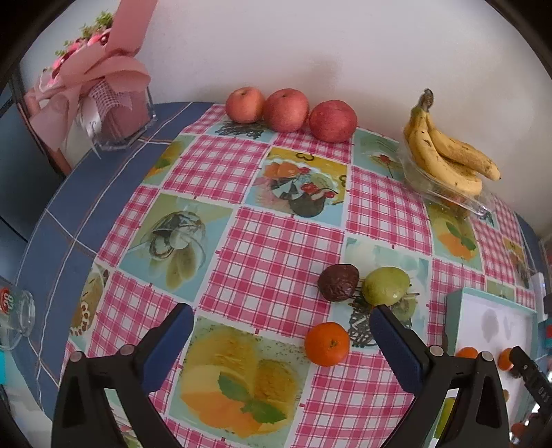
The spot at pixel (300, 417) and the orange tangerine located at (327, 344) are 3.0 inches apart.
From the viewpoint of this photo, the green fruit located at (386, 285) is 6.3 inches away.
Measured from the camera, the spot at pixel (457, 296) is 6.3 inches away.
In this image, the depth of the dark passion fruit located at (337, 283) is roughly 6.5 inches.
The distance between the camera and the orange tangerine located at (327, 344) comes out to 5.5 inches.
